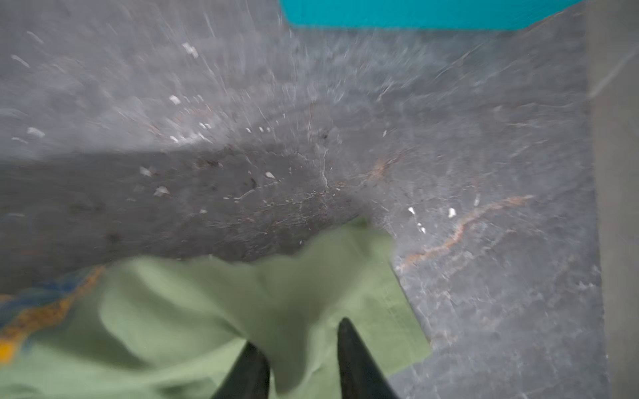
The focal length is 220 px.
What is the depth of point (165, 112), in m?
0.230
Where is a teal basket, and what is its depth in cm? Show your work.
Position in the image: (444, 14)
Edges: (284, 14), (551, 14)
Size in the image = 551 − 284 = 267 px
Physical size ≈ 27.9 cm
Depth = focal length × physical size / size in the image = 220 × 27.9 / 267 = 23.0 cm
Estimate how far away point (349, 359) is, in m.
0.069
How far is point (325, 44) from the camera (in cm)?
24.5
